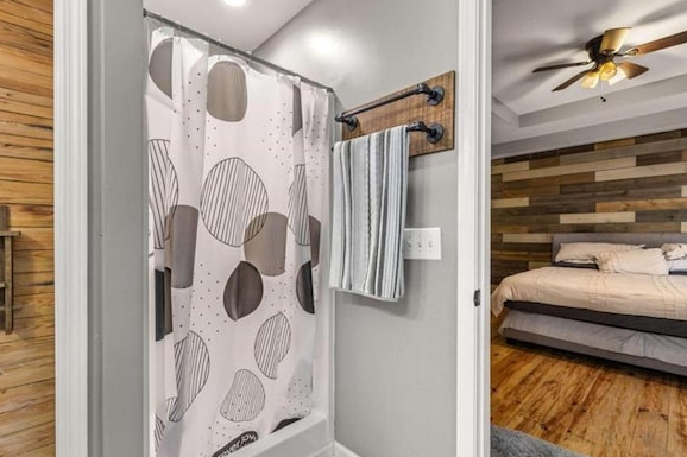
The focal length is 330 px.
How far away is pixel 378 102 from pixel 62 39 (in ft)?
3.31

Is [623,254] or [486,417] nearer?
[486,417]

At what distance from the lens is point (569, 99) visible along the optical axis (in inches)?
144

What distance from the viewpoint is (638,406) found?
84.4 inches

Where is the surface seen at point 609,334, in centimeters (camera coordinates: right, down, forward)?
(218, 88, 275)

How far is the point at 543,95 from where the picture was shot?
352 cm

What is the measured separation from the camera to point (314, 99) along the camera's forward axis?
155cm

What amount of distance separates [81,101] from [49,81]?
45.7 inches

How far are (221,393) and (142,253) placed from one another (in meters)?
0.76

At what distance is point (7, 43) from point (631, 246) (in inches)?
217

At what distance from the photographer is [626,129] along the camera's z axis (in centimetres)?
385

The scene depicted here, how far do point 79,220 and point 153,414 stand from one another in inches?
30.5

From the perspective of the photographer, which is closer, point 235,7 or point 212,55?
point 212,55

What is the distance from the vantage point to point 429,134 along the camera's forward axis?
125 centimetres

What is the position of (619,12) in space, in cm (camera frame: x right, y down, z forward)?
(176, -138, 220)

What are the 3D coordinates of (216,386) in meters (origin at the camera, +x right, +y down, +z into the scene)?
(-0.50, 0.62, 1.23)

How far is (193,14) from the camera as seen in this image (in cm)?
189

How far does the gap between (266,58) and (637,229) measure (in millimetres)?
4517

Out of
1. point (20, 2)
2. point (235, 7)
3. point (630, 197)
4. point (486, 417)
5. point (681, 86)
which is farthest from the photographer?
point (630, 197)

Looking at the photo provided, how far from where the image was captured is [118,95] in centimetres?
75

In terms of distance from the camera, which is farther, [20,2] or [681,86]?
[681,86]

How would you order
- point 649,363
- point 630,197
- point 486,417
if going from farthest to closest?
1. point 630,197
2. point 649,363
3. point 486,417

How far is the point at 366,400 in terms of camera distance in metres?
1.45
